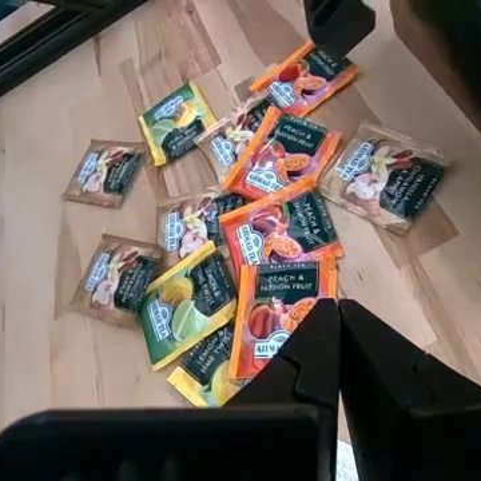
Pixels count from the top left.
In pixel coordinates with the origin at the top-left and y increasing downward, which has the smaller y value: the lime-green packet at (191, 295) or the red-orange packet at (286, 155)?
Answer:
the red-orange packet
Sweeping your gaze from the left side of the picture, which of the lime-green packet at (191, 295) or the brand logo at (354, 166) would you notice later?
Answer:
the brand logo
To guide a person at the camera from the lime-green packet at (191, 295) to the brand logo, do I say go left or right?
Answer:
right
